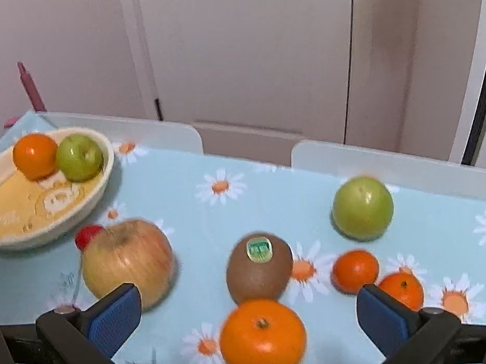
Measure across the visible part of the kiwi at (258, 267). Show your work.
Physical size ≈ 5.1 cm
Endpoints: (226, 271), (293, 263)
Size in pixels = √((293 - 226)² + (271 - 263)²) = 67 px
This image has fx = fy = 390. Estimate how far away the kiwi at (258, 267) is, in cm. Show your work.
Distance = focal length × physical size / size in pixels = 390 × 5.1 / 67 = 29.7 cm
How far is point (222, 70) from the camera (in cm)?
134.0
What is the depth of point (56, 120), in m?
0.49
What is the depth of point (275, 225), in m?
0.36
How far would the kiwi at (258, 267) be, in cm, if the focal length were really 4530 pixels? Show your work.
Distance = focal length × physical size / size in pixels = 4530 × 5.1 / 67 = 344.8 cm
